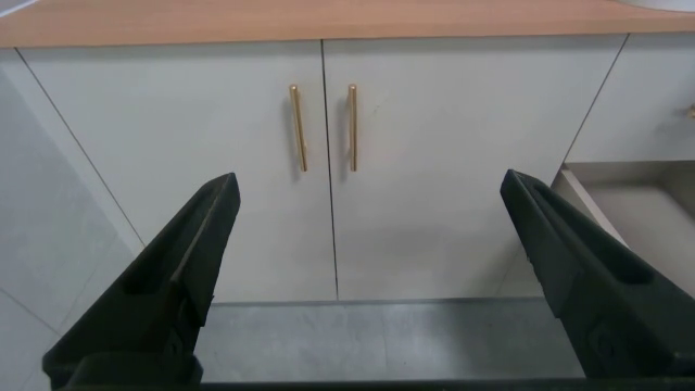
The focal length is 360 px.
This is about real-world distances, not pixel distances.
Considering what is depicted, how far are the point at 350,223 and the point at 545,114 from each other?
14.53 inches

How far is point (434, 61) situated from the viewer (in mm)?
456

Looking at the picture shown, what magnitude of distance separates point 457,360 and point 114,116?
89.2cm

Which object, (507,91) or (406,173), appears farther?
(406,173)

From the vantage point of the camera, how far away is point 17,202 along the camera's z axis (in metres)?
0.487

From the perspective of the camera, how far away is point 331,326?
938 millimetres

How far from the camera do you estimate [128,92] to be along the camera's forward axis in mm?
478

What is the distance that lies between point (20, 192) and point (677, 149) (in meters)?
1.013

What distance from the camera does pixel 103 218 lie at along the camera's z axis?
0.653 meters

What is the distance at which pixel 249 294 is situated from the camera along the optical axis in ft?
2.779

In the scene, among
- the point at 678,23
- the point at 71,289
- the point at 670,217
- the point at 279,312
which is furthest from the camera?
the point at 279,312

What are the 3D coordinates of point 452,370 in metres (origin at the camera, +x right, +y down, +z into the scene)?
(0.259, 0.425, 0.865)

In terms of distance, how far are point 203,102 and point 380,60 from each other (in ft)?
0.818

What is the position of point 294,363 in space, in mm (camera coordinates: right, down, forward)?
(-130, 412, 879)

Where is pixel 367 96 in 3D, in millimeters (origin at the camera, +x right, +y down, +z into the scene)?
(28, -141, 489)

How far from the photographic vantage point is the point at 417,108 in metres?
0.505

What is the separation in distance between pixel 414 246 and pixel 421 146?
10.00 inches

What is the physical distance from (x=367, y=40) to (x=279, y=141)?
197 mm

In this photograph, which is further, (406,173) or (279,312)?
(279,312)

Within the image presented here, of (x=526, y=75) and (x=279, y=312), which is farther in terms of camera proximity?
(x=279, y=312)

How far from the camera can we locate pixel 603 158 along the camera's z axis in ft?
1.915

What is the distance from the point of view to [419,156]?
1.864 ft

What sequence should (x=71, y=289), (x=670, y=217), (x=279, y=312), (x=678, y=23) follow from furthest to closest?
(x=279, y=312)
(x=670, y=217)
(x=71, y=289)
(x=678, y=23)
